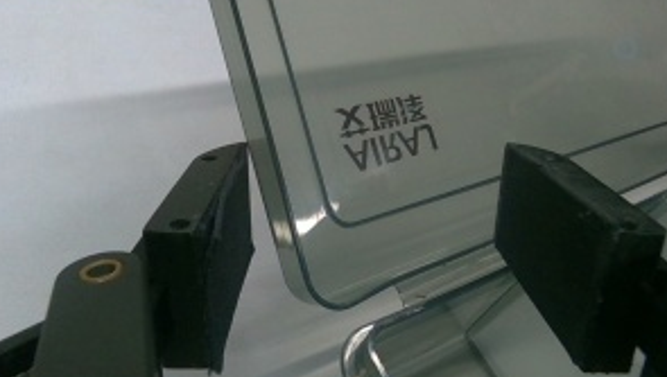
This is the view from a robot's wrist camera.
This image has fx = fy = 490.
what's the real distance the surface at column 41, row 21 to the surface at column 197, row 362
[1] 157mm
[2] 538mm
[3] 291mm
1
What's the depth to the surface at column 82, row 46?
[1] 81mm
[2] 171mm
2
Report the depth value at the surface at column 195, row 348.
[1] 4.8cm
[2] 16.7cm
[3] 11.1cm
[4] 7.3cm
4
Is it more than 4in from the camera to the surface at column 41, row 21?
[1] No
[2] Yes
2
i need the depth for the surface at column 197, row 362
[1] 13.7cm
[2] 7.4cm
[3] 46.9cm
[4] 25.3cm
2
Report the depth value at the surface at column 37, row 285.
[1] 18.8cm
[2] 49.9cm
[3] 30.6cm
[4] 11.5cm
4
